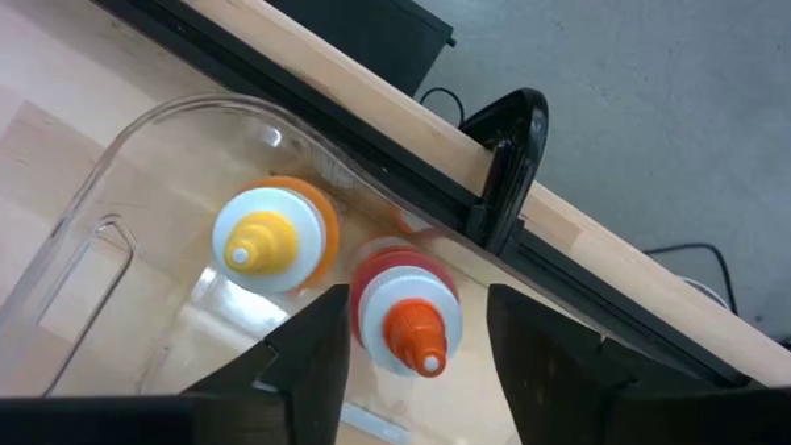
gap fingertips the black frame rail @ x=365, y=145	4 inches.
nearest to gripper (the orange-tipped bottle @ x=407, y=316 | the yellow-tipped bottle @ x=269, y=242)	The orange-tipped bottle.
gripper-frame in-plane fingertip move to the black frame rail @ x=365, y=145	Left: 1 inch, up: 1 inch.
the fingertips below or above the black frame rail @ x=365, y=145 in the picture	Below.
